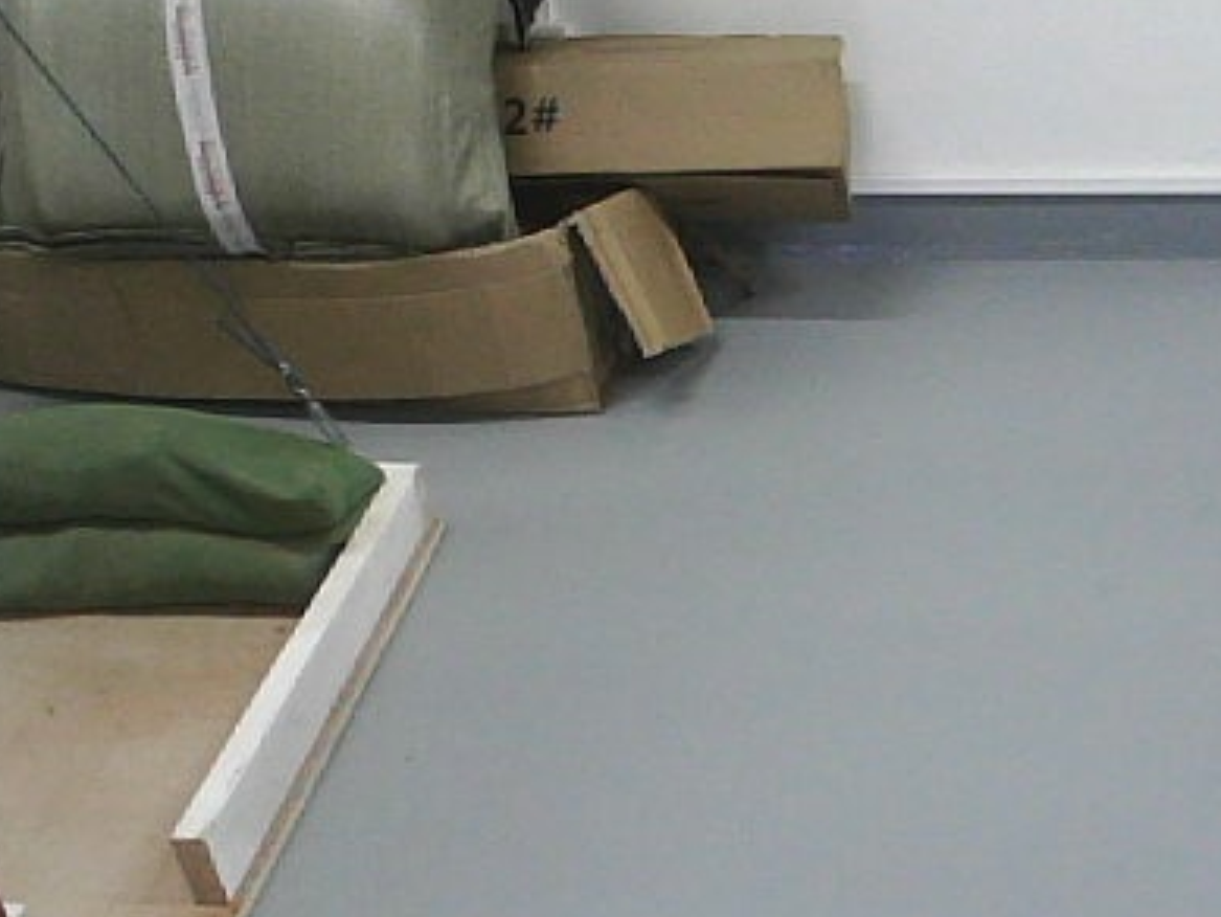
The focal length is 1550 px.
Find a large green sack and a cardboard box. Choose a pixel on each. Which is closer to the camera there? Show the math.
Large green sack: pixel (353, 92), depth ≈ 195.0 cm
Cardboard box: pixel (729, 124), depth ≈ 222.4 cm
Comparison: 195.0 < 222.4
Closer: large green sack
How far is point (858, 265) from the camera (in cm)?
262.4
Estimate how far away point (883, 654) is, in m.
1.72
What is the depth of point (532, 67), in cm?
224.7
